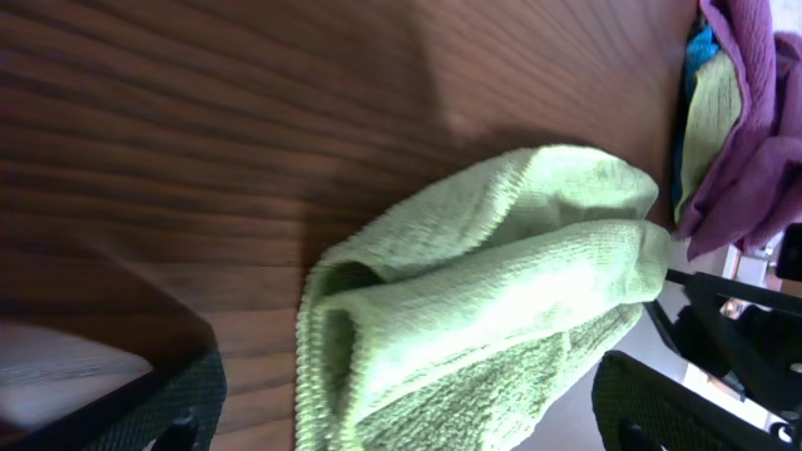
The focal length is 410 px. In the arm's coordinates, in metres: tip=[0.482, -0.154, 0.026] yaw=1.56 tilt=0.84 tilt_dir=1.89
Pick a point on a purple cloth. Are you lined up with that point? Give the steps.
Purple cloth: at (744, 206)
Where the gripper would land if lowered straight down: (385, 362)
Error right in the image ≈ 0.401 m
Error up in the image ≈ -0.002 m
Image right, in the arm's axes = (cos(yaw), sin(yaw)) = (cos(1.56), sin(1.56)) = (0.011, 1.000)
Image up, in the arm's axes = (-sin(yaw), cos(yaw)) = (-1.000, 0.011)
Move = error right × image right + error up × image up = 0.401 × (0.011, 1.000) + (-0.002) × (-1.000, 0.011) = (0.006, 0.401) m
Target = tip + move = (0.482, -0.154) + (0.006, 0.401) = (0.488, 0.247) m
Distance to move = √(0.006² + 0.401²) = 0.401 m
Lined up (within 0.02 m)? 0.401 ≥ 0.02, so no
